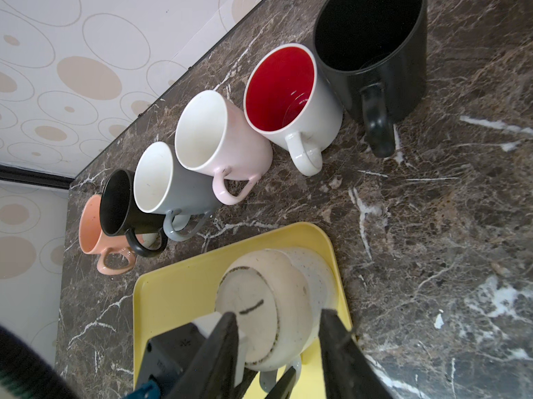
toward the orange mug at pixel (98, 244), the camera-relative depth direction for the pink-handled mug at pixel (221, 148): farther
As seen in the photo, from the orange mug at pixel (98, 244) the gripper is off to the right.
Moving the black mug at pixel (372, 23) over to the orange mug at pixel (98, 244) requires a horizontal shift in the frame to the left.
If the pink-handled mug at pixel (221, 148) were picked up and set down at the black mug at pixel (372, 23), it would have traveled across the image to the right.
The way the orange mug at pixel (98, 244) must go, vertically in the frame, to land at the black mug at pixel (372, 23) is up.
